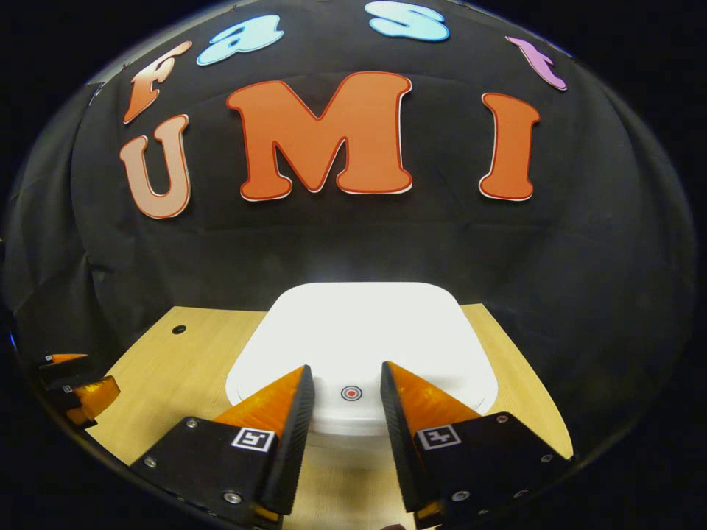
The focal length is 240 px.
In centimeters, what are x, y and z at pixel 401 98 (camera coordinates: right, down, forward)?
(8.9, -33.6, 31.3)

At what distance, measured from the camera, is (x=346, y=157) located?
1.284 feet

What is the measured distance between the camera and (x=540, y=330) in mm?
529

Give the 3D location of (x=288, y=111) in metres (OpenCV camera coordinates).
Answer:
(-0.117, -0.329, 0.341)

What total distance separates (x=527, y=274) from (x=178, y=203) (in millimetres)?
943

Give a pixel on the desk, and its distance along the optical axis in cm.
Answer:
(179, 361), 45.2 cm

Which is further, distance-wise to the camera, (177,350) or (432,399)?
(177,350)

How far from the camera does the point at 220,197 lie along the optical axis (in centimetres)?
46.1

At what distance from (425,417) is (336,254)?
0.47 metres

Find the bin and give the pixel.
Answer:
(356, 423)

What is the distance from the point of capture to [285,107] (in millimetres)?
336

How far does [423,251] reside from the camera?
1.652 feet

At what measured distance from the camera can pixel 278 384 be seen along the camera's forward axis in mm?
113

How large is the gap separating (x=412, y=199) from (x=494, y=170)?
191mm

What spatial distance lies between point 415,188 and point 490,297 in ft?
1.28

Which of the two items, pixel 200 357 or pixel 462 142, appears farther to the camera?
pixel 200 357

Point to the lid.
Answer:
(363, 332)

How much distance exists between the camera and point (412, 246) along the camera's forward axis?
502 mm

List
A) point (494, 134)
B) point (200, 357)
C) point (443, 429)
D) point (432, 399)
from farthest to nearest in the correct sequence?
1. point (200, 357)
2. point (494, 134)
3. point (432, 399)
4. point (443, 429)

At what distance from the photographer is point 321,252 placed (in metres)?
0.53
